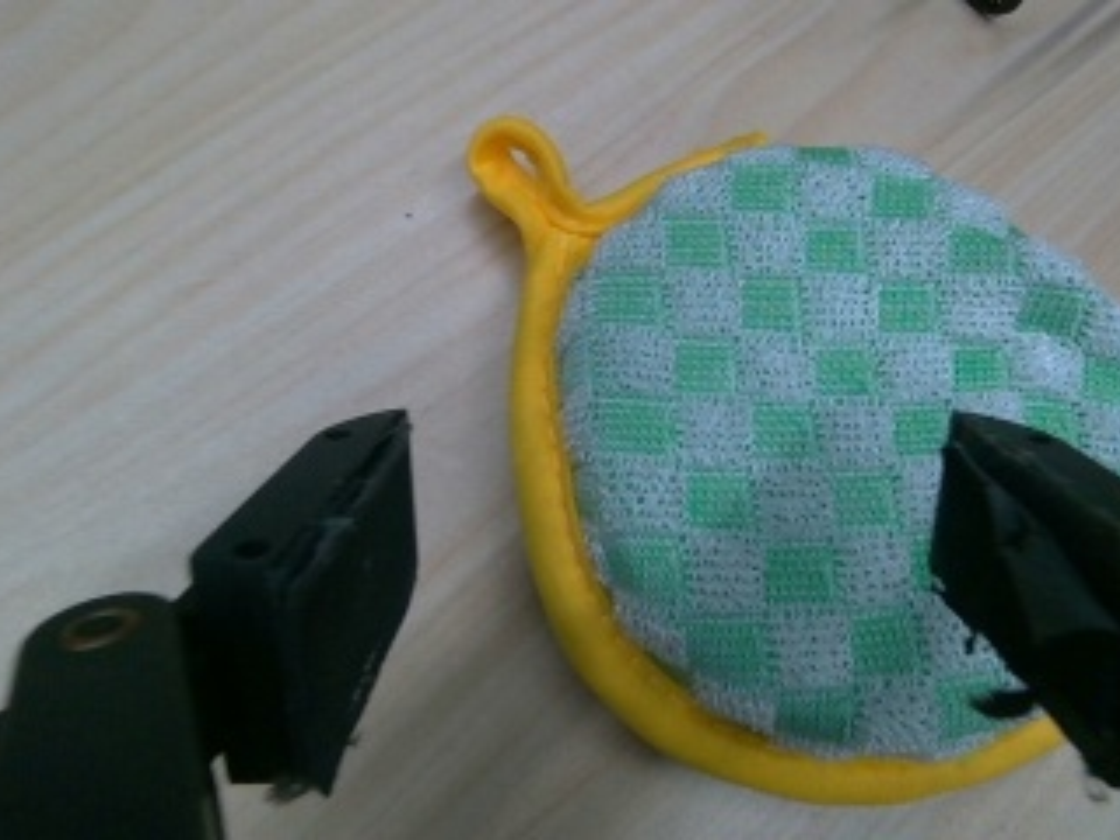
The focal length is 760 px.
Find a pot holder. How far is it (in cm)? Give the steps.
Position in the image: (831, 435)
Endpoints: (776, 792), (832, 147)
Span in the image = √((832 - 776)² + (792 - 147)²) = 647 px
Real span ≈ 11.2 cm
Depth = focal length × real span / span in the image = 760 × 11.2 / 647 = 13.2 cm
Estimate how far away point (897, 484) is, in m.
0.120
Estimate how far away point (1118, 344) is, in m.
0.130
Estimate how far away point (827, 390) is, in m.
0.123
